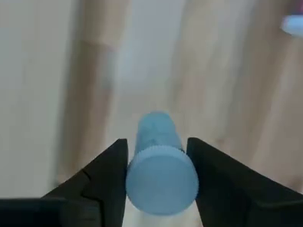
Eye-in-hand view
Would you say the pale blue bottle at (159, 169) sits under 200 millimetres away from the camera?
Yes
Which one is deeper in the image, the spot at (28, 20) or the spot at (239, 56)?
spot at (239, 56)
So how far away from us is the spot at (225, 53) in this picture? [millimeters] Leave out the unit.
199
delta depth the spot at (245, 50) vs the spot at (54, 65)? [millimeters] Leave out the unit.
41
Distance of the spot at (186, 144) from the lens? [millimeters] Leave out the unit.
213
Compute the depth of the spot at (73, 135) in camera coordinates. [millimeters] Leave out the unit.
214
